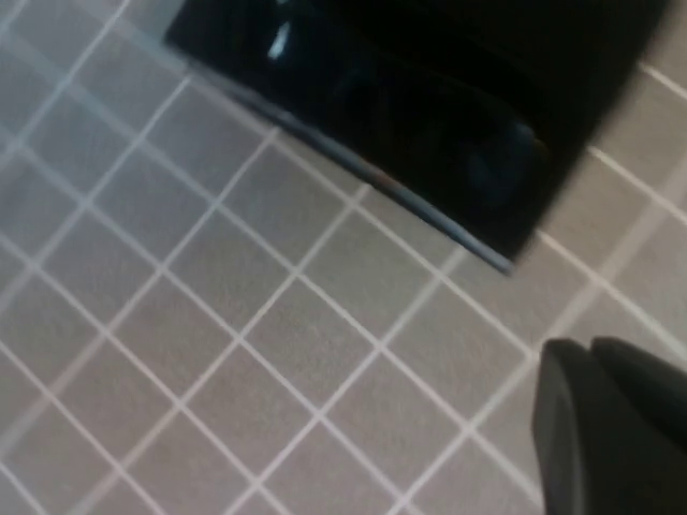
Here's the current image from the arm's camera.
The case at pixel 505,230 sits 9.5 inches from the camera.
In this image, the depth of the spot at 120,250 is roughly 11.7 inches.
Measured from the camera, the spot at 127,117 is 11.9 inches away.
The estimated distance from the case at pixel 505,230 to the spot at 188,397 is 6.0 inches.
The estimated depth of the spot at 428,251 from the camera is 10.8 inches.
